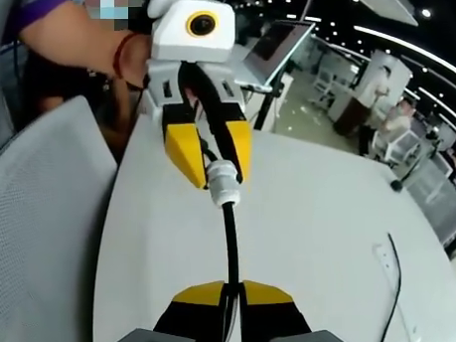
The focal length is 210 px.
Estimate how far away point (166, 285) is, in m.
0.253
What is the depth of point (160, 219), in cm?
33.0
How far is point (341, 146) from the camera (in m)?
2.984
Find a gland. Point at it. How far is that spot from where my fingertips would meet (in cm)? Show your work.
Where the fingertips would meet: pixel (232, 277), depth ≈ 12.5 cm
Gland: pixel (224, 183), depth ≈ 12.1 cm
Ahead = object depth − fingertip depth = 12.1 − 12.5 = -0.4 cm
Right of the fingertips ≈ -0.5 cm
Down from the fingertips ≈ -6.0 cm
Straight-line distance = √(ahead² + right² + down²) = √((-0.4)² + (-0.5)² + (-6.0)²) = 6.0 cm
